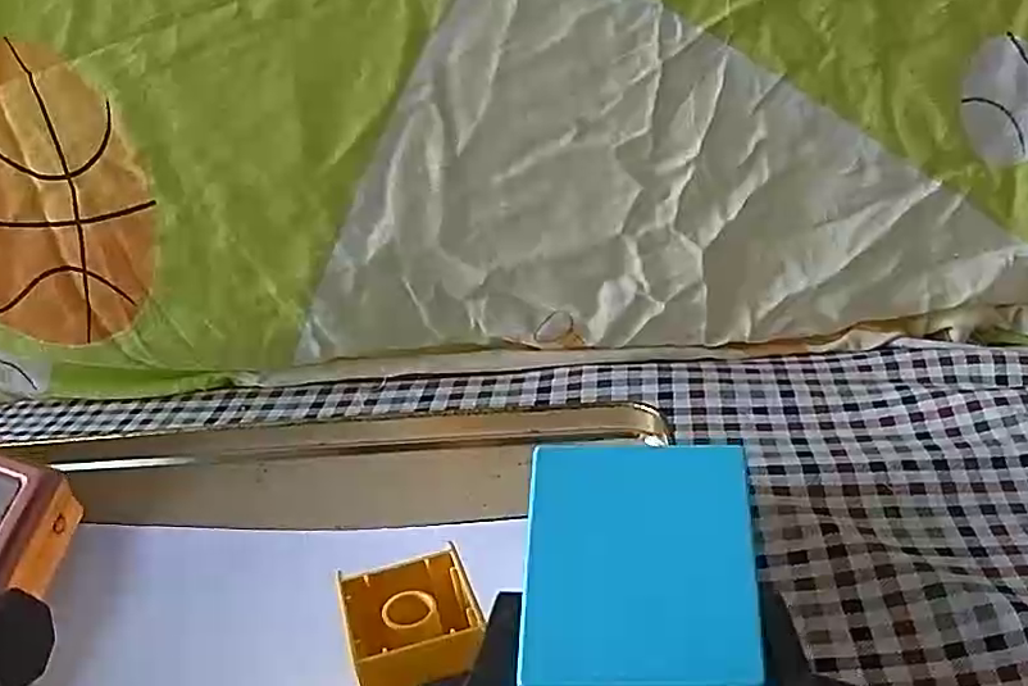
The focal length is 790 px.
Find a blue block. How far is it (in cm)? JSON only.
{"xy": [641, 585], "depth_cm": 10.2}
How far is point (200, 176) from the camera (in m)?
0.299
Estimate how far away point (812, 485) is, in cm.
29.5
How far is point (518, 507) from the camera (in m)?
0.269
